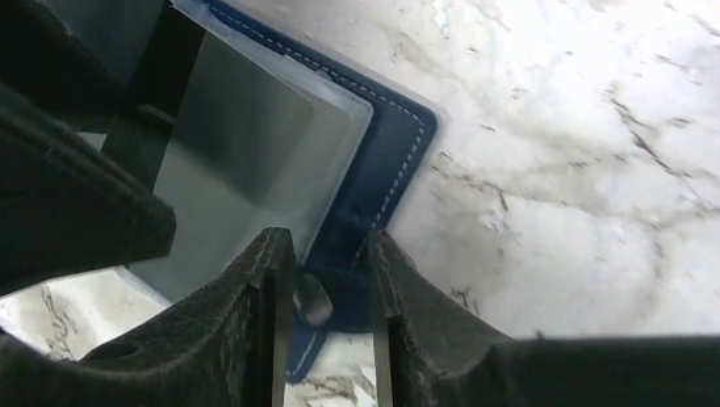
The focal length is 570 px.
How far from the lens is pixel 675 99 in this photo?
0.141 m

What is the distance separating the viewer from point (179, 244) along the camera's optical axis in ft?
0.617

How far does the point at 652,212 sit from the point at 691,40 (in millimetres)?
44

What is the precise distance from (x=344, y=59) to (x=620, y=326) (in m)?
0.108

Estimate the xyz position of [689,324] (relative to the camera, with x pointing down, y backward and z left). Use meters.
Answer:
(0.033, -0.158, -0.090)

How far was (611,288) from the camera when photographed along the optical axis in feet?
0.527

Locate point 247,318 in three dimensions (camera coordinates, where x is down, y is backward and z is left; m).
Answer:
(0.018, -0.091, 0.018)

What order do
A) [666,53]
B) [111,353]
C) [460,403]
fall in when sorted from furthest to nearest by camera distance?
[666,53] > [111,353] > [460,403]

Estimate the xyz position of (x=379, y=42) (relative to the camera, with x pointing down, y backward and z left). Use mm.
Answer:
(-45, -157, -5)

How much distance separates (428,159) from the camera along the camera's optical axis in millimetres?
164

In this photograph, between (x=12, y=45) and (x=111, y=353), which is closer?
(x=111, y=353)

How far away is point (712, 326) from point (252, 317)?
0.424 ft

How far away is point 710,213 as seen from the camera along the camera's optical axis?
14.7 cm

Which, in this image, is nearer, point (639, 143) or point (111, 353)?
point (111, 353)

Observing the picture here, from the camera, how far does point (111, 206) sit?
0.124m

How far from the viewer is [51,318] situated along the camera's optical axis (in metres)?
0.228

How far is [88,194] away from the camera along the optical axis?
0.390 feet

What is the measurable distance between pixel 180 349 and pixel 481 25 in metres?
0.114

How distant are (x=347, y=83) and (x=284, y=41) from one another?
2.3 centimetres

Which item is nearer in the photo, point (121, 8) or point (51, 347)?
point (121, 8)

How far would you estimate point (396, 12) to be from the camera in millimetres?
153

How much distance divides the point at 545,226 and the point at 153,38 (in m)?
0.127

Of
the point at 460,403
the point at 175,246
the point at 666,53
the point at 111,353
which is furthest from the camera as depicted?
the point at 175,246
